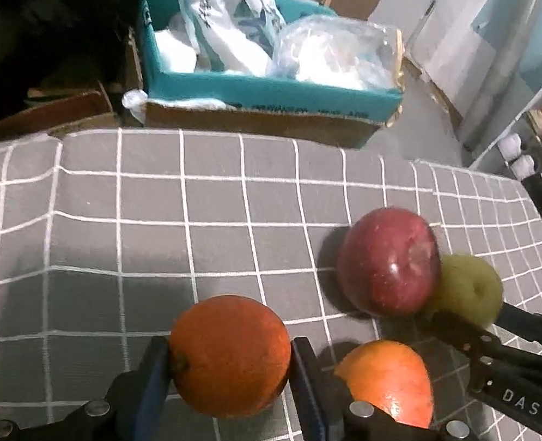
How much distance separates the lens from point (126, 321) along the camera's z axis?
0.479ft

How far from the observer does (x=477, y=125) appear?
1231mm

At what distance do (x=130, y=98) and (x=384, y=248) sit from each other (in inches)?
11.73

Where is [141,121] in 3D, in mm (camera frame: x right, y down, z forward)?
(-141, -114, 345)

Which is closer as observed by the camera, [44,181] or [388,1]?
[44,181]

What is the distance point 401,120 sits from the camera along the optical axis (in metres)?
1.195

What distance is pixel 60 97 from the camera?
1.796ft

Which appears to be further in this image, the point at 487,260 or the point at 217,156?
the point at 487,260

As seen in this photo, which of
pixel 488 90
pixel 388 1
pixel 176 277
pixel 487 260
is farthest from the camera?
pixel 388 1

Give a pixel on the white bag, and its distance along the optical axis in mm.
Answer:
(223, 16), 360 mm

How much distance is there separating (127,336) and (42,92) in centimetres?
64.1

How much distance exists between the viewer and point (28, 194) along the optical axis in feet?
0.509

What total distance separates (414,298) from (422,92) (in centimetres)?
163.6

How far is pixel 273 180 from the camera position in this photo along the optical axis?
0.753 feet

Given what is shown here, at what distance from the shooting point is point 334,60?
423mm

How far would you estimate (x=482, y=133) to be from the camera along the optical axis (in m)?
1.234

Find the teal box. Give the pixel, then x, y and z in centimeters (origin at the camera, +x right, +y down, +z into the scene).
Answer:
(261, 100), at (-0.8, -13.8, 36.6)

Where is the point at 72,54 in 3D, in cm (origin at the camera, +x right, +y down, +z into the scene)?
(-34.6, -32.0, 48.0)
